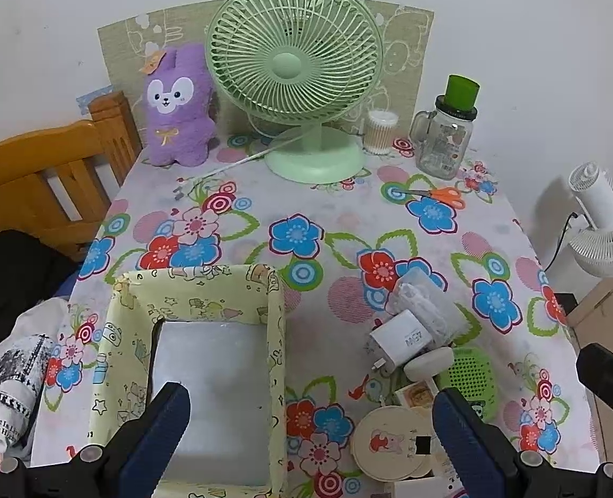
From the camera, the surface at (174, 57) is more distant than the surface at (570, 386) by 0.174 m.
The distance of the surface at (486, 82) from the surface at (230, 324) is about 0.652 m.
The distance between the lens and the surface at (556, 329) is 0.355 m.
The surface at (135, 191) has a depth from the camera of 0.523 m.
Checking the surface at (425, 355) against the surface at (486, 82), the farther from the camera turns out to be the surface at (486, 82).
